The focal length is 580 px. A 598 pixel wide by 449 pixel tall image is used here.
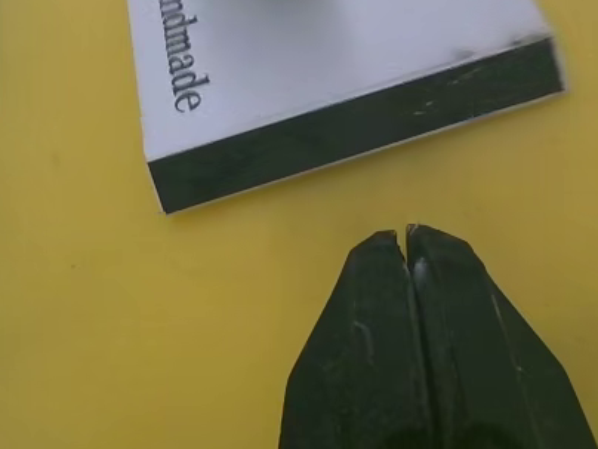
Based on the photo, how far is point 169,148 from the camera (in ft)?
0.395

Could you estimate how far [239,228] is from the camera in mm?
119

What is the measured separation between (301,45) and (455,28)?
33 mm

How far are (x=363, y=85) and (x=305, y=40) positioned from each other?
1.9cm

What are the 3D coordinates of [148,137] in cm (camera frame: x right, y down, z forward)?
(-3.1, -1.8, 12.3)

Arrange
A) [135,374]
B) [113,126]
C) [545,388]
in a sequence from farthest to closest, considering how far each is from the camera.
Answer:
1. [113,126]
2. [135,374]
3. [545,388]

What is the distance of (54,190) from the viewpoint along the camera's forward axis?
132mm

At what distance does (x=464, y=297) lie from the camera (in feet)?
0.240

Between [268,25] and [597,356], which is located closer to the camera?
[597,356]

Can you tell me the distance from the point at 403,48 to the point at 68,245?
8.1 centimetres

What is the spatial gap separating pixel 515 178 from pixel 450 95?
2.2 centimetres

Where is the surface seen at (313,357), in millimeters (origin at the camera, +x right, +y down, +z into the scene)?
(2, 16, 70)

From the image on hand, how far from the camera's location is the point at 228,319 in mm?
112

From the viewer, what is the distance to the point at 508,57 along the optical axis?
0.114 metres

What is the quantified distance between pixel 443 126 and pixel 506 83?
0.016 m

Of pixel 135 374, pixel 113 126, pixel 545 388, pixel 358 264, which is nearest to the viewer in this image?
pixel 545 388

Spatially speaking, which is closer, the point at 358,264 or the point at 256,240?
the point at 358,264

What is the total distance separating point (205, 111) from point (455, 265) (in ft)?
0.217

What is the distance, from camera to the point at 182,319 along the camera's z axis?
11.4 centimetres

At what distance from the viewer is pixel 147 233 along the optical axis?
0.123m

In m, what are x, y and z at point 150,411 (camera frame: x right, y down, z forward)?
(-0.026, 0.033, 0.107)

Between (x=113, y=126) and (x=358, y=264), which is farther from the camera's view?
(x=113, y=126)

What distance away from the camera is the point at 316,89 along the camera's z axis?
119 millimetres
